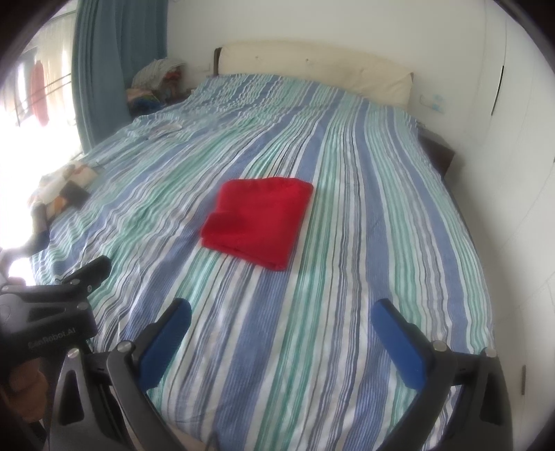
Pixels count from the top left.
Tell me how far into the scene pixel 270,280 sits, measured from the camera. Report lengths in centimeters. Format: JSON
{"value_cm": 36.6}
Tell me how far into the scene pixel 318,328 sits, measured from the camera. Report lengths in centimeters. Format: JSON
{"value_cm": 31.2}
Tell me how far into the scene pixel 344,351 sits, measured from the camera. Report lengths in centimeters. Format: JSON
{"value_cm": 28.6}
Tell me how far into the scene pixel 287,264 sits, measured from the camera. Report lengths in centimeters. Format: JSON
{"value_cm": 38.3}
Tell me how far into the scene pixel 297,57 sits, measured from the camera. Report lengths in centimeters. Format: JSON
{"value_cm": 119.1}
Tell me how far into the scene pixel 264,175 sits, measured from the camera. Report lengths in centimeters. Format: JSON
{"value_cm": 57.9}
Compute the depth of pixel 317,311 in camera coordinates. Report lengths in centimeters. Format: JSON
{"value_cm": 33.1}
